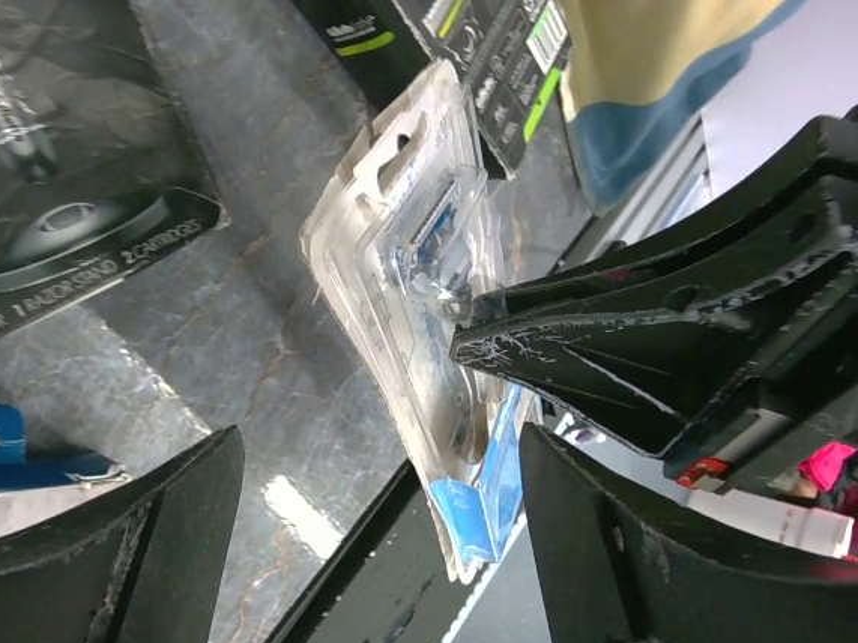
**Question:** left or right for the black box at 51,169
Tell me briefly.
**Answer:** Left for the black box at 51,169.

**Question:** How far should I advance the hand so its fingertips are level with the black box at 51,169, in m? Roughly is fine. Tell me briefly.
**Answer:** Roughly 0.07 meters.

